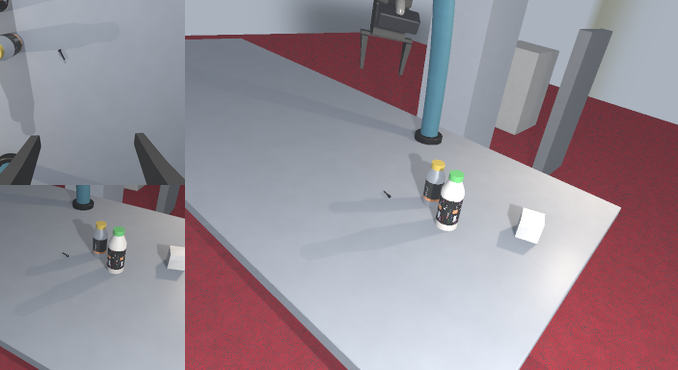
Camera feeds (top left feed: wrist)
**What's the distance to the bolt located at 61,53 from the camera position?**
About 14.4 in

**What's the distance to the bottle located at 2,47 from the camera position?**
About 10.5 in

**What's the distance to pixel 140,88 from the camera position?**
About 17.0 in

**What's the distance to pixel 14,28 from the camera position?**
About 13.4 in

**What's the distance to pixel 76,98 from the camera position?**
About 16.7 in

**What's the distance to pixel 71,173 from the camera position?**
About 21.1 in

